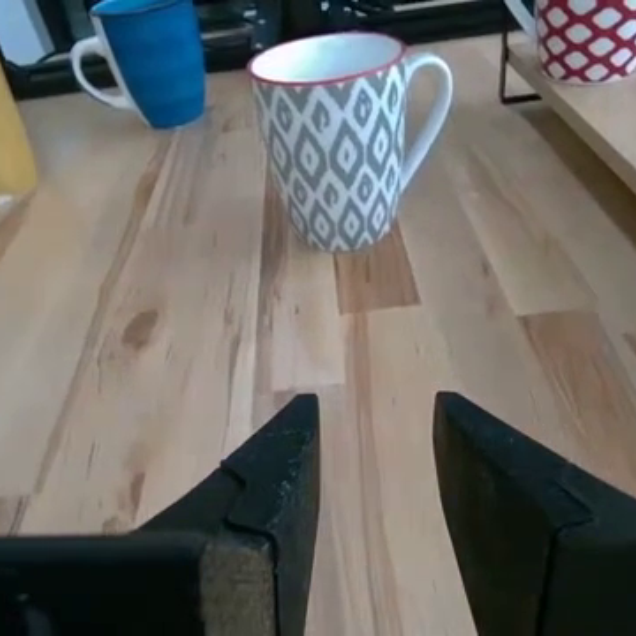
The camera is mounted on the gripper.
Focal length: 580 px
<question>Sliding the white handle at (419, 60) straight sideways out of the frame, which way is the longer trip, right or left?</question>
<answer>Left</answer>
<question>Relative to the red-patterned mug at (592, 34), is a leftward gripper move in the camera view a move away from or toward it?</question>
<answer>Away from</answer>
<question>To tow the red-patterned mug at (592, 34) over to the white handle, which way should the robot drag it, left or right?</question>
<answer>Left</answer>
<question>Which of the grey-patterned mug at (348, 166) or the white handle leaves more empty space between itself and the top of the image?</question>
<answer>The grey-patterned mug</answer>
